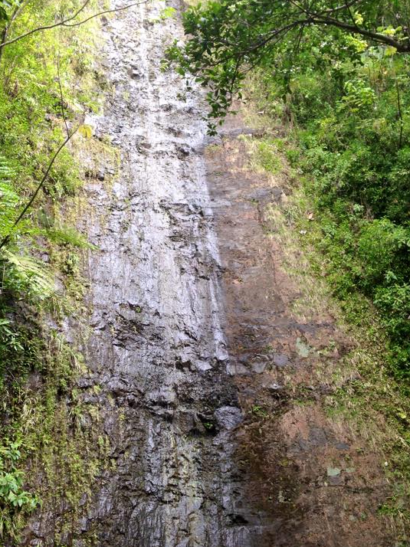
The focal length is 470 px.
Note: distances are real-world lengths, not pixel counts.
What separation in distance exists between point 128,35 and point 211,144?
551cm

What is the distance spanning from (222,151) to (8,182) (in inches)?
255

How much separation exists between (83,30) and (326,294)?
911 centimetres

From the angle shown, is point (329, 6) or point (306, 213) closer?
point (329, 6)

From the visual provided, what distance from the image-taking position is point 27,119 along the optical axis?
7751 millimetres

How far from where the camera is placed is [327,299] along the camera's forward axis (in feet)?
25.4

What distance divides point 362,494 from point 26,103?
7.54 meters

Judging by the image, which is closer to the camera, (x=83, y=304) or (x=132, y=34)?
(x=83, y=304)

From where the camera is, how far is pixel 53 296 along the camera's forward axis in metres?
6.24

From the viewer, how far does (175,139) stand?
11053 mm

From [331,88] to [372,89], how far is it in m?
1.19

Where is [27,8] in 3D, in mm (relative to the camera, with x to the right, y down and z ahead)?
(-2814, -4208, 7477)

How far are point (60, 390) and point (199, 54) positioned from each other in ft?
13.7

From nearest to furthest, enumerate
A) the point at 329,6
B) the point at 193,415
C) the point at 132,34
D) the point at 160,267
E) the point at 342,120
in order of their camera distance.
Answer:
1. the point at 329,6
2. the point at 193,415
3. the point at 160,267
4. the point at 342,120
5. the point at 132,34

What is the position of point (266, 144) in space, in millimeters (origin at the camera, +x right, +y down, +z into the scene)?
(1386, -2933, 10894)

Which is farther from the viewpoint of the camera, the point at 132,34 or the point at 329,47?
the point at 132,34

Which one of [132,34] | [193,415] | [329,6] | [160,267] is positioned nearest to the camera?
[329,6]

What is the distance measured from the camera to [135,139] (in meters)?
10.6

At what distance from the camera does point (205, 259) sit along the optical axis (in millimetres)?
8467

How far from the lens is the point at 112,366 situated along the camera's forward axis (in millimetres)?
6340

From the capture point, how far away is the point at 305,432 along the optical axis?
6103 millimetres

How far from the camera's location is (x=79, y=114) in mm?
9793

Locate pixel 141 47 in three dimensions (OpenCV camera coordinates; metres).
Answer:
(-1.85, -6.50, 13.70)
